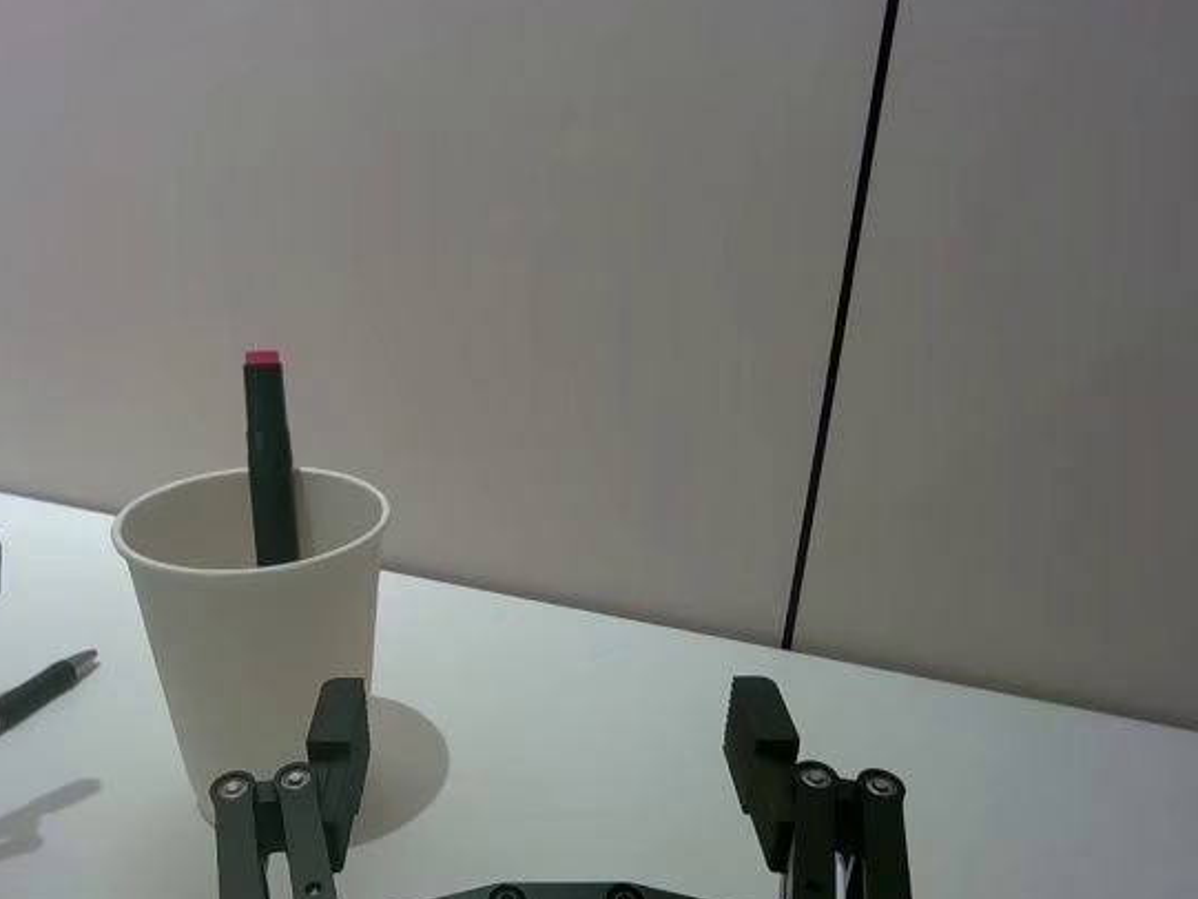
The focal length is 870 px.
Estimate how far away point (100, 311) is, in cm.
51.1
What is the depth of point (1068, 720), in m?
0.381
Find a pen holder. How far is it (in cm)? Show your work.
Position in the image: (257, 632)
Endpoints: (156, 662), (378, 592)
Size in the image = √((378 − 156)² + (662 − 592)²) = 233 px
True size ≈ 7.3 cm
Depth = focal length × true size / size in the image = 870 × 7.3 / 233 = 27.3 cm
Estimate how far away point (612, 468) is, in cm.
43.2
